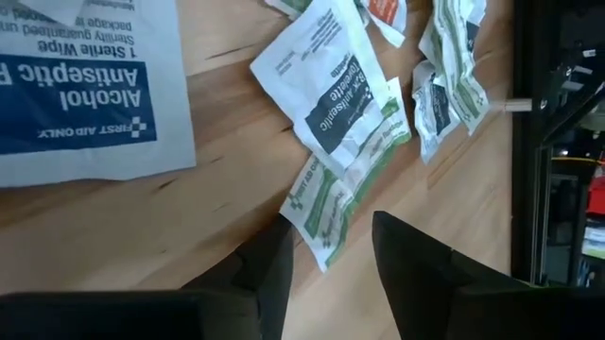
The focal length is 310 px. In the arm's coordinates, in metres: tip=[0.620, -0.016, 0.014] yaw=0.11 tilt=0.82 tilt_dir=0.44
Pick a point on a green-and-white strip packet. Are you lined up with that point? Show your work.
Green-and-white strip packet: pixel (324, 198)
Going straight down, the gripper lands at: (316, 218)
Gap right in the picture ≈ 0.005 m
Gap up in the picture ≈ 0.007 m
Picture right, in the arm's axes = (cos(yaw), sin(yaw)) = (cos(0.11), sin(0.11)) = (0.994, 0.110)
Picture up, in the arm's axes = (-sin(yaw), cos(yaw)) = (-0.110, 0.994)
Move = gap right × picture right + gap up × picture up = 0.005 × (0.994, 0.110) + 0.007 × (-0.110, 0.994) = (0.004, 0.008) m
Goal = tip + move = (0.620, -0.016) + (0.004, 0.008) = (0.624, -0.008) m
Distance to move = √(0.004² + 0.008²) = 0.009 m
Lined up (within 0.02 m)? 0.009 < 0.02, so yes
